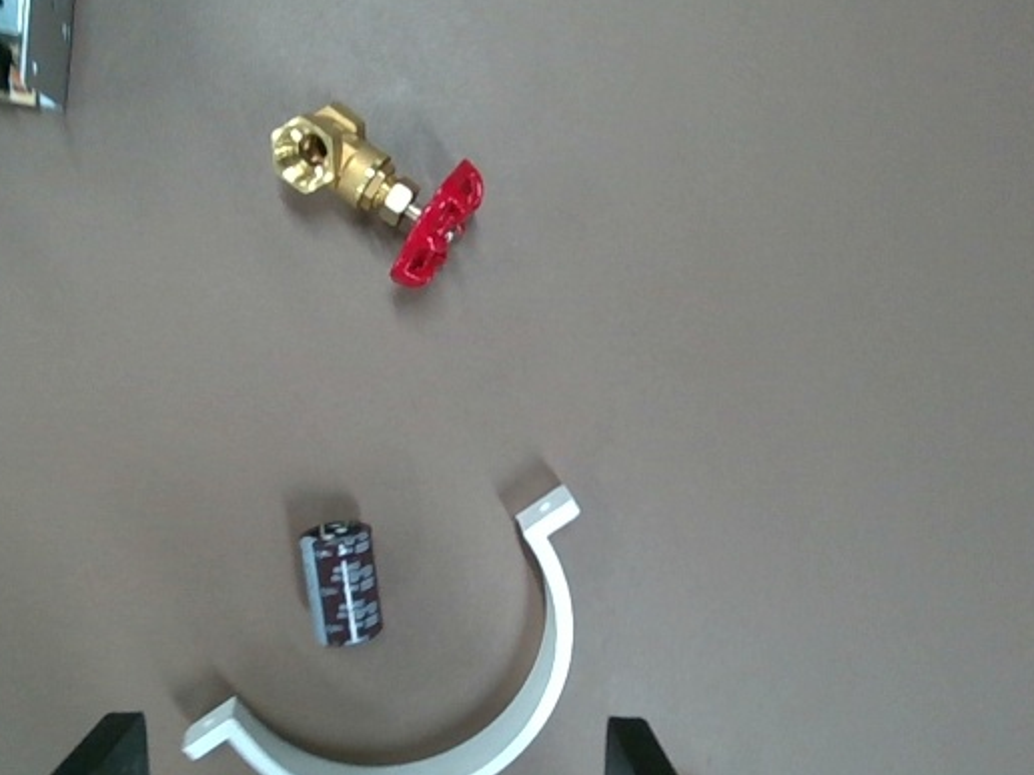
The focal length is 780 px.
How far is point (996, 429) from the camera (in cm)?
35.7
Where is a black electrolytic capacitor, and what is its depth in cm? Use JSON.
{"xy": [341, 587], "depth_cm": 31.8}
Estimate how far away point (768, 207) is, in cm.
32.8
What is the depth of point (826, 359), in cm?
34.3
